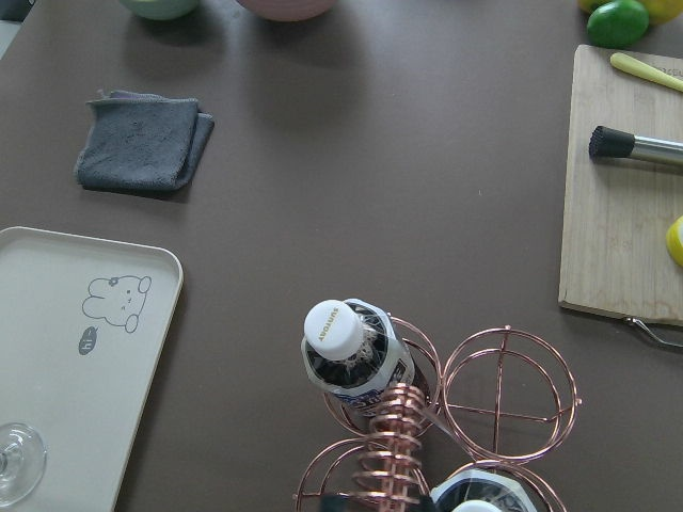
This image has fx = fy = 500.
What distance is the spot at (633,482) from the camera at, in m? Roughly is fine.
0.42 m
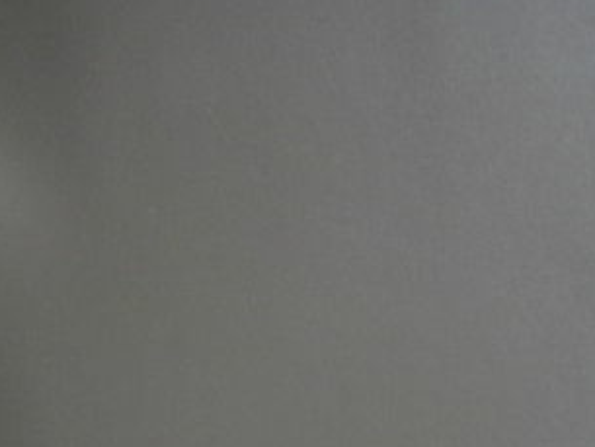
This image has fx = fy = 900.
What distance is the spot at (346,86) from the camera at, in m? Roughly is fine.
0.31 m
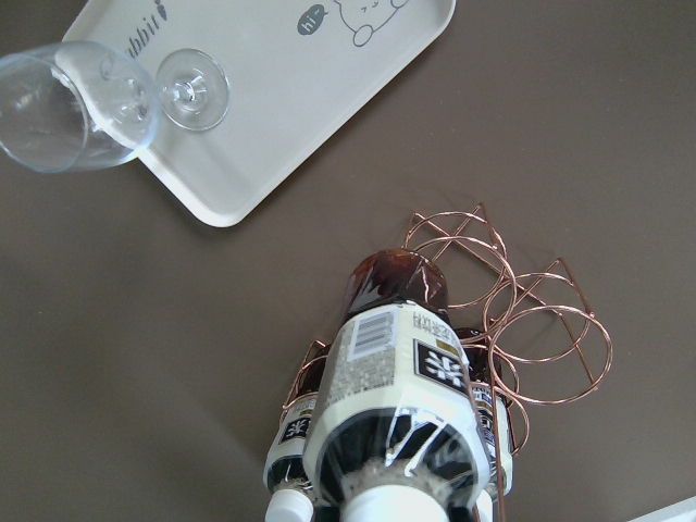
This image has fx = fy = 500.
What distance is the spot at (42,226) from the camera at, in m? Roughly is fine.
0.53 m
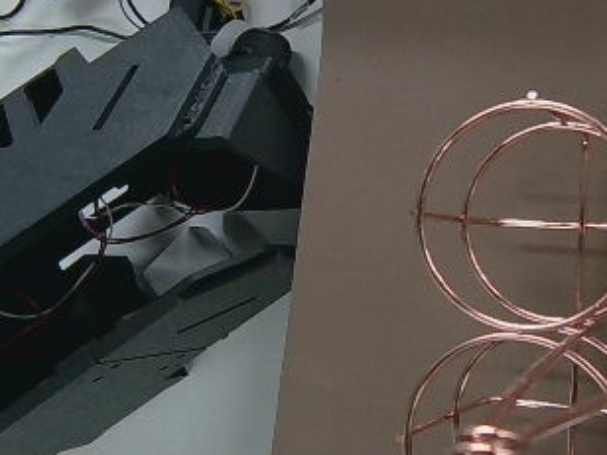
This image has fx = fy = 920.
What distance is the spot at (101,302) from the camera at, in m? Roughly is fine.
0.63 m
